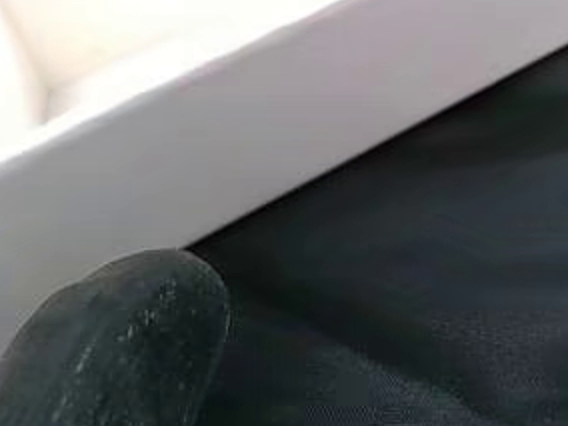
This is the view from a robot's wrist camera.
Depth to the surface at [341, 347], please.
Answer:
Close to 13.2 centimeters.
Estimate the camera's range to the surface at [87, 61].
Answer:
Its depth is about 20.5 centimeters.
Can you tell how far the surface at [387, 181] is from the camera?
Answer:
Somewhere near 15.4 centimeters.
